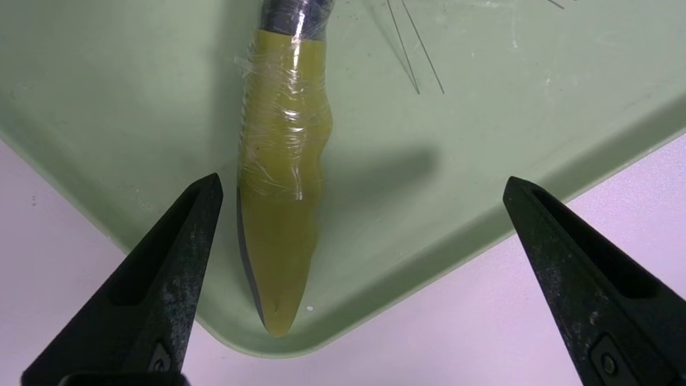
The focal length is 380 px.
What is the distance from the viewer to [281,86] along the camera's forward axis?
0.107m

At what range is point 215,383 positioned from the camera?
7.28 inches

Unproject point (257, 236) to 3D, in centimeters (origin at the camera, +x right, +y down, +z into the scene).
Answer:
(-2.9, 1.5, 12.6)

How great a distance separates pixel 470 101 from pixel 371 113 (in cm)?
3.8

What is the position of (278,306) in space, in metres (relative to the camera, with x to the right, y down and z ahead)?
(-0.024, 0.042, 0.139)

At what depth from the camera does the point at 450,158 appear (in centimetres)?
15.4

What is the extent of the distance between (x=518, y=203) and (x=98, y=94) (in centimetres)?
14.4

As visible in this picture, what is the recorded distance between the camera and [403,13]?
0.435 feet

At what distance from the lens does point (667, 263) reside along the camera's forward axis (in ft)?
0.618

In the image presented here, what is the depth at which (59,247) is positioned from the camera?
0.492ft

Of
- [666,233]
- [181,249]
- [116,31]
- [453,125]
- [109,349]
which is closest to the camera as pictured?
[109,349]

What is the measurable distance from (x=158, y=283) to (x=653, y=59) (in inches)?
7.38

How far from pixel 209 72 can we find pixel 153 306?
0.089 metres

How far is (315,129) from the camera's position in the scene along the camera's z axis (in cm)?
11.7

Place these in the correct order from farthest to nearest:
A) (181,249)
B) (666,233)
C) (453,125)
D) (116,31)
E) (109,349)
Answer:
(666,233), (453,125), (116,31), (181,249), (109,349)

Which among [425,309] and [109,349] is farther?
[425,309]

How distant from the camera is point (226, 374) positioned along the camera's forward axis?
0.184 metres

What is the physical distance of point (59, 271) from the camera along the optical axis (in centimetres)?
15.4

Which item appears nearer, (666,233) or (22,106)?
(22,106)

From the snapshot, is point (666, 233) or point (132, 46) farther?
point (666, 233)

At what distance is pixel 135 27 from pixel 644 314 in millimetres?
156

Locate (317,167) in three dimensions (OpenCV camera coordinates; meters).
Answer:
(-0.009, -0.008, 0.125)

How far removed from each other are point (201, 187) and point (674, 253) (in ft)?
0.721
